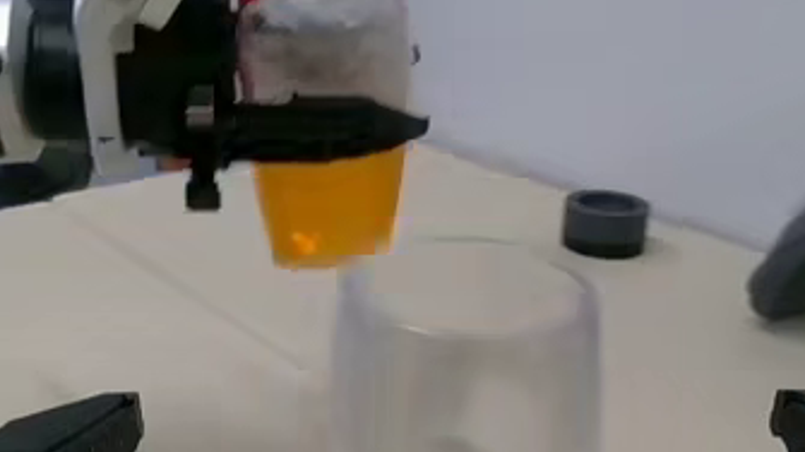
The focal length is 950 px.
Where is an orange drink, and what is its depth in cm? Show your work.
Location: (330, 205)
Edges: (264, 219), (397, 204)
Size in the image = sqrt((397 - 264)^2 + (219 - 204)^2) = 134 px
True size: about 5.3 cm
Depth = focal length * true size / size in the image = 950 * 5.3 / 134 = 37.6 cm
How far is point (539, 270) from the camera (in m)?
0.22
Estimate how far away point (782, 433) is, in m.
0.10
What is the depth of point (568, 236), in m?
0.67
